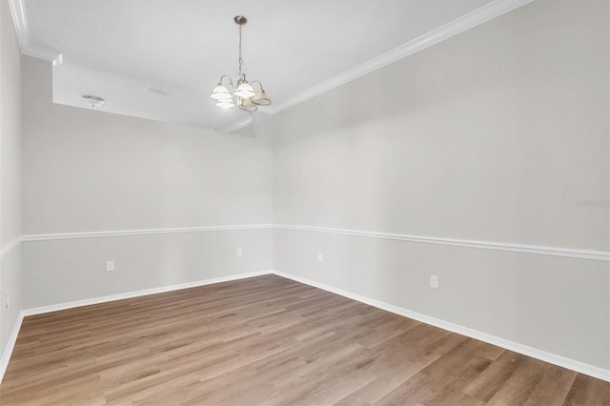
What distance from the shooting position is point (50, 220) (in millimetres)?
3295

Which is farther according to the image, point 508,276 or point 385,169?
point 385,169

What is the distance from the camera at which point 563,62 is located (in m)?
2.17

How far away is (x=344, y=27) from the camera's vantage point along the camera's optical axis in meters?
2.79

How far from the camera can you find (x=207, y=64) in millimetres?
3482

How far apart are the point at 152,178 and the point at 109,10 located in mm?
1991

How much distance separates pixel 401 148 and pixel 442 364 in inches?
80.7

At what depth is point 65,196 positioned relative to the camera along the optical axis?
3389mm

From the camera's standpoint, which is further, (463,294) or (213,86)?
(213,86)

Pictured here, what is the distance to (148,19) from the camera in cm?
265

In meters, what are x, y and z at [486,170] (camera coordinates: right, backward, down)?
(1.57, -2.57, -0.28)

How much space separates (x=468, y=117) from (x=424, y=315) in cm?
194

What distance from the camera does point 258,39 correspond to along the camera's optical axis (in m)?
2.98

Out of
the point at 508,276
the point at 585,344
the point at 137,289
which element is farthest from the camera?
the point at 137,289

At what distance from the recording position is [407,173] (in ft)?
10.3

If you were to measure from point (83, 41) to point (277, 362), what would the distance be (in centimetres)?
354

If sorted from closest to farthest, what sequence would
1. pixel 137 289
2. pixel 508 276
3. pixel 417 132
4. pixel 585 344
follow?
pixel 585 344 → pixel 508 276 → pixel 417 132 → pixel 137 289

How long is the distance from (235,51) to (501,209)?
3.00m

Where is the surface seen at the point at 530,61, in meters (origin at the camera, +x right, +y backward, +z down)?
(1.76, -2.33, -1.11)

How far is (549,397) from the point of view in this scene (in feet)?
5.96

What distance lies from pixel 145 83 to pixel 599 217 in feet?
16.0

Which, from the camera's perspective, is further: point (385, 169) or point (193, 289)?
point (193, 289)

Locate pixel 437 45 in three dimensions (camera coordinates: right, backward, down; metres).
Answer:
(1.29, -2.90, -1.54)
